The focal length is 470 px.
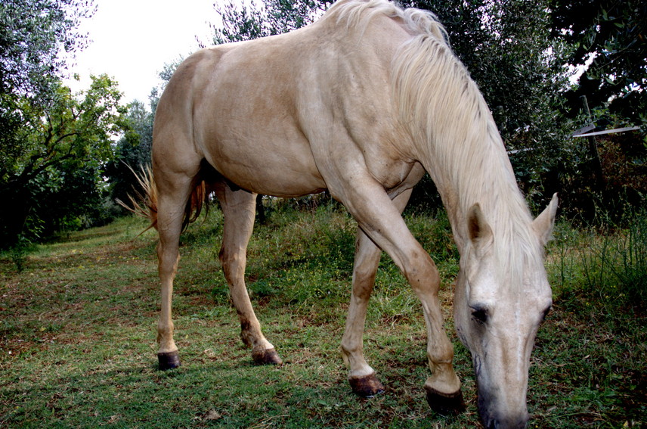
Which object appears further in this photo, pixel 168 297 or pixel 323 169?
pixel 168 297

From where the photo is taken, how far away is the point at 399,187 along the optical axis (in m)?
3.23

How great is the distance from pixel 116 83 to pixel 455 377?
60.7 ft

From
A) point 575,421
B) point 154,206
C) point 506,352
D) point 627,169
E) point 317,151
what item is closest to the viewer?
point 506,352

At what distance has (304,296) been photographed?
18.5ft

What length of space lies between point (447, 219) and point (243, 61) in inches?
156

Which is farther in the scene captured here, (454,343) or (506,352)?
(454,343)

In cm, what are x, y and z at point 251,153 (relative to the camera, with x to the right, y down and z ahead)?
(-53, -45, 348)

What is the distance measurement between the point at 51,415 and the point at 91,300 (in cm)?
397

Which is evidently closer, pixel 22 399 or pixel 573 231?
pixel 22 399

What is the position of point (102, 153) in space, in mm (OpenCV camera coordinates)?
(-8164, -2263, 17332)

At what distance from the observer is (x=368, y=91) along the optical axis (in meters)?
2.82

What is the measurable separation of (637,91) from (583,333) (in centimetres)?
198

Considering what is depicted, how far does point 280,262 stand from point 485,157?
210 inches

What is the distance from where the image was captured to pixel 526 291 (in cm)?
206

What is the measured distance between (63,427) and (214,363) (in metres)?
1.24

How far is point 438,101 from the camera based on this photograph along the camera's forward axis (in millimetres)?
2565

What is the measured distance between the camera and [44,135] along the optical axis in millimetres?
14955

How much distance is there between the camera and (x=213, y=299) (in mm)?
6267

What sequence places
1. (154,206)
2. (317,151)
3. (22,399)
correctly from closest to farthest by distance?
(317,151), (22,399), (154,206)

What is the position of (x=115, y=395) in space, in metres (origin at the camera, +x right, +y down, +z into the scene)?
(-1.56, 1.36, 3.53)

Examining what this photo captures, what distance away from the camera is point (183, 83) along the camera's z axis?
13.9ft

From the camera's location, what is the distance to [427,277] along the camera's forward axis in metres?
2.63
